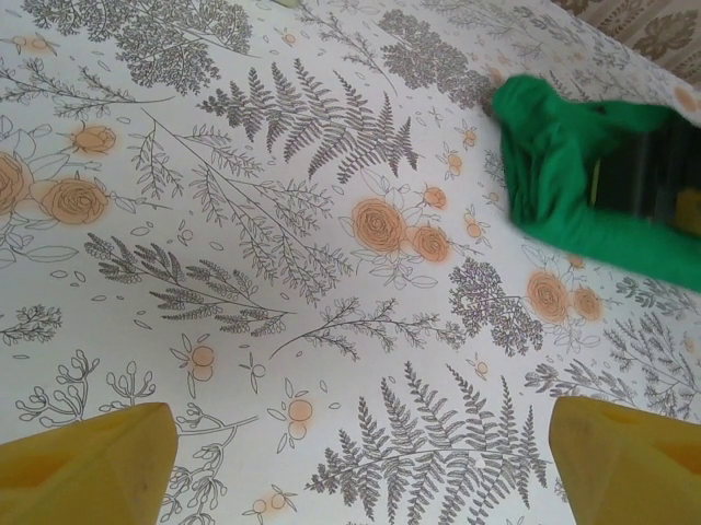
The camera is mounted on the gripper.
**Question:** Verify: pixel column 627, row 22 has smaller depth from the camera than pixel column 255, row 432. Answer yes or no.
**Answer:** no

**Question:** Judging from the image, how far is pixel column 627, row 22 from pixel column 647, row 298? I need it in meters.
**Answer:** ~0.389 m

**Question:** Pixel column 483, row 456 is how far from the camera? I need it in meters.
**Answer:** ~0.257 m

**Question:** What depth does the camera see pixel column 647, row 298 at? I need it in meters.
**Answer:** ~0.375 m

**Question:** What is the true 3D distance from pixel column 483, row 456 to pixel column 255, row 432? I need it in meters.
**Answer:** ~0.139 m

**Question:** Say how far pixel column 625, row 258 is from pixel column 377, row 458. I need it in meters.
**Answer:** ~0.263 m

